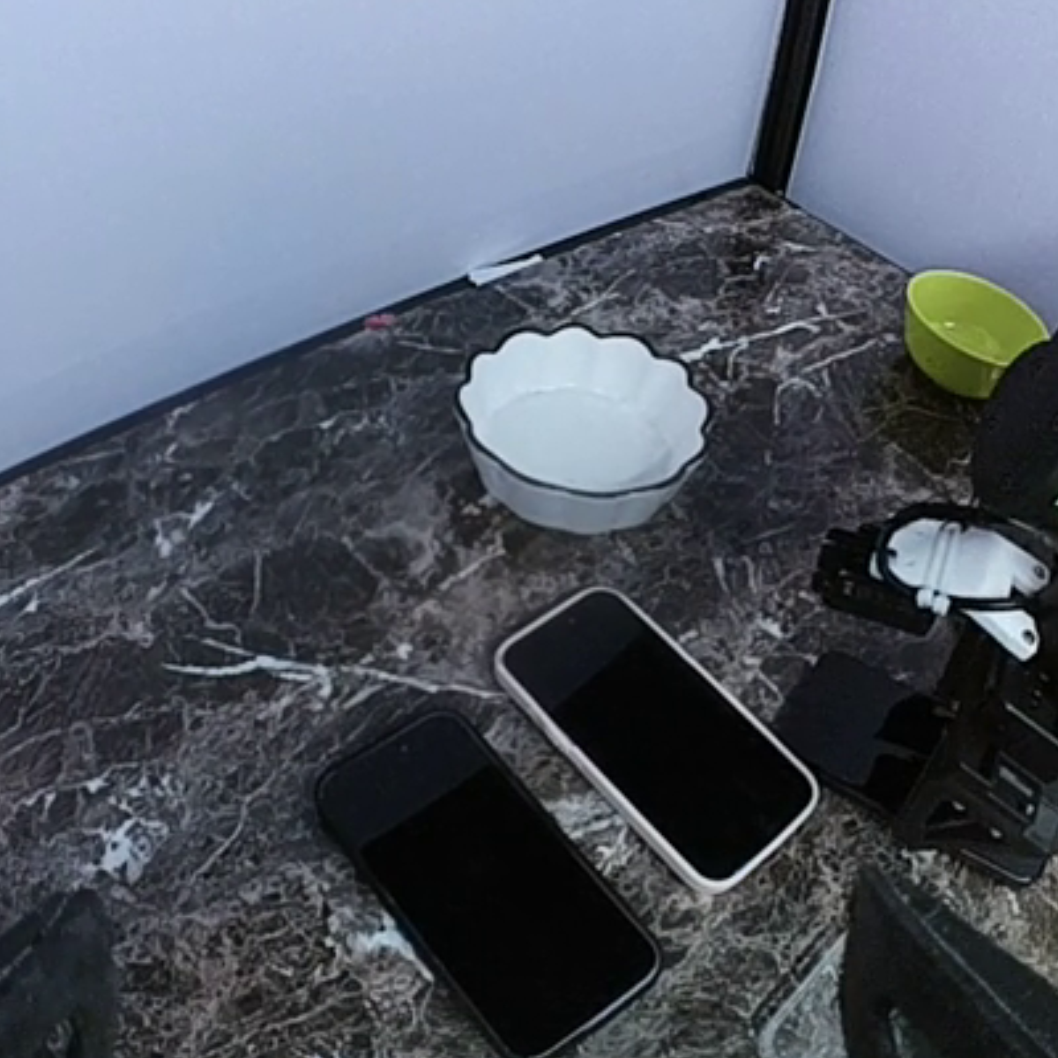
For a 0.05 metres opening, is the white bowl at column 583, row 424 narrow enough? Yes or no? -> No.
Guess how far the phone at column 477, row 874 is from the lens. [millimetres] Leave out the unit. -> 335
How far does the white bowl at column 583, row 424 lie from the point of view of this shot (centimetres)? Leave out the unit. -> 52.1
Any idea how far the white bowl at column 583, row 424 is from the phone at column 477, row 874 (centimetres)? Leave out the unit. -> 27.0
